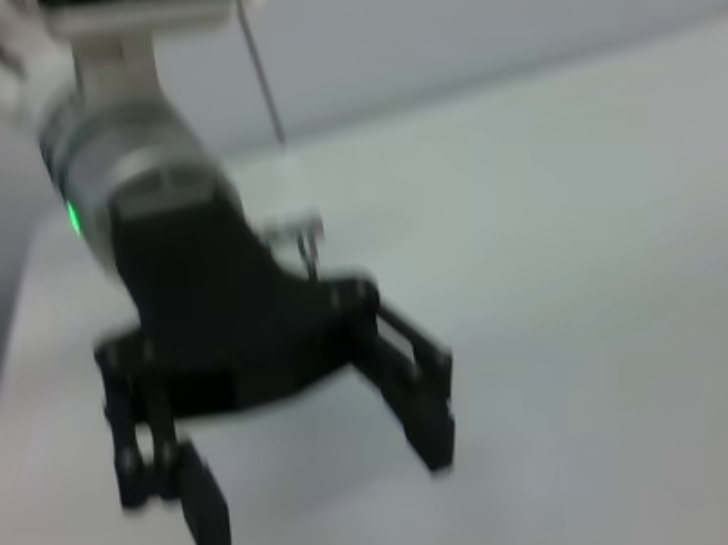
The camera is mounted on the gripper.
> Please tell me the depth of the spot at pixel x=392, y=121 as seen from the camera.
0.864 meters
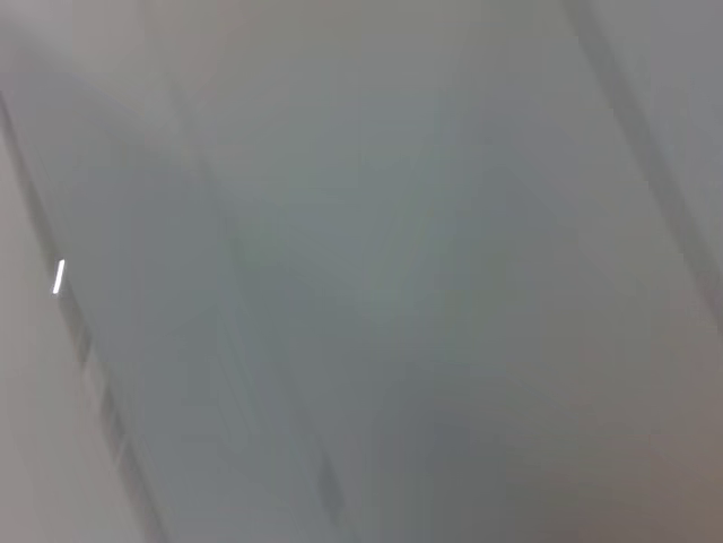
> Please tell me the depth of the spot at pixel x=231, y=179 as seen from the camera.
0.641 meters
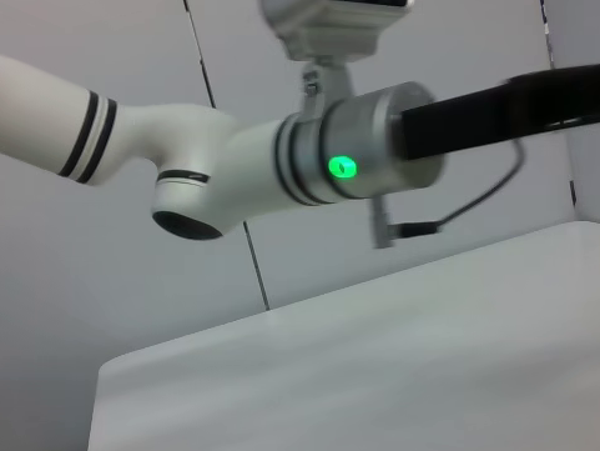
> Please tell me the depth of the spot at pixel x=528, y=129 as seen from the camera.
0.384 meters
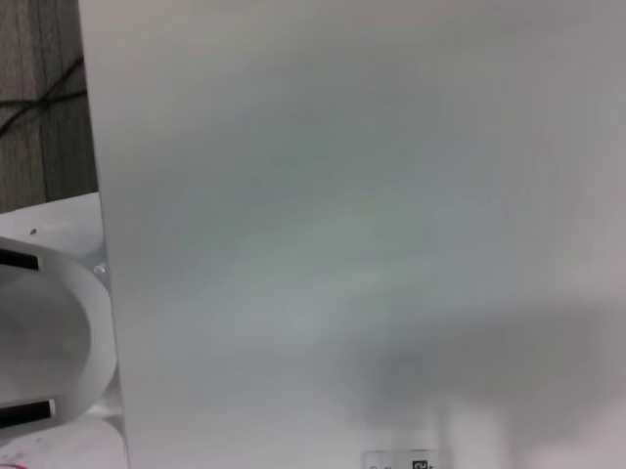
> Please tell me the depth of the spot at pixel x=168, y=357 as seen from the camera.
0.236 meters
